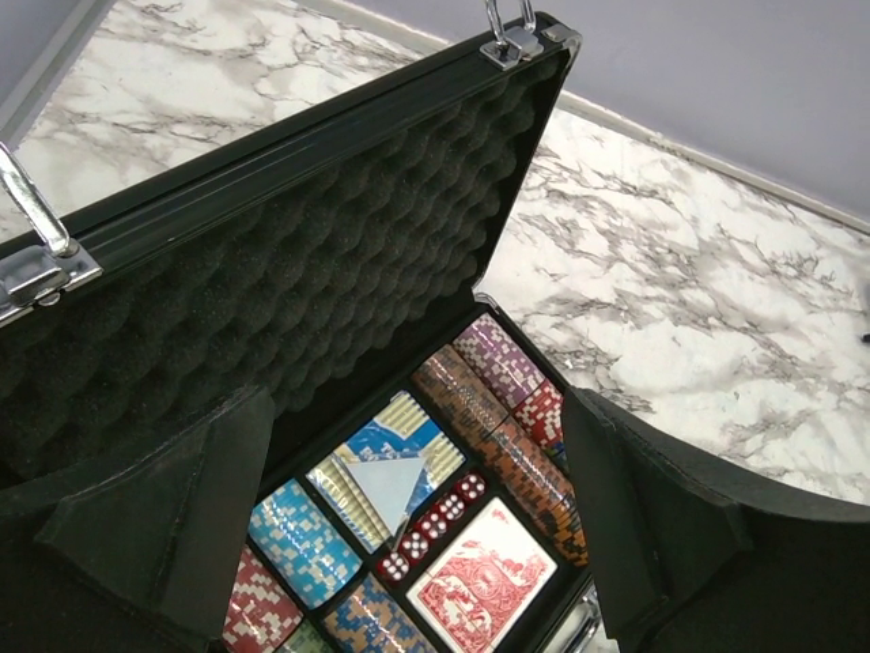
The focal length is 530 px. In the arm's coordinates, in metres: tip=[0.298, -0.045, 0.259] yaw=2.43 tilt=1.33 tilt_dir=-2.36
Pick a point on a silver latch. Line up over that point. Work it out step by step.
Silver latch: at (37, 272)
Going straight down, the gripper lands at: (320, 502)
Error right in the picture ≈ -0.098 m
Error up in the picture ≈ 0.021 m
Picture right, in the arm's axes = (cos(yaw), sin(yaw)) = (cos(2.43), sin(2.43)) = (-0.757, 0.653)
Picture up, in the arm's axes = (-sin(yaw), cos(yaw)) = (-0.653, -0.757)
Move = error right × picture right + error up × picture up = -0.098 × (-0.757, 0.653) + 0.021 × (-0.653, -0.757) = (0.060, -0.080) m
Goal = tip + move = (0.298, -0.045) + (0.060, -0.080) = (0.358, -0.125) m
Length of the move = √(0.060² + (-0.080)²) = 0.100 m
Lined up before moving (within 0.02 m)? 0.100 ≥ 0.02, so no
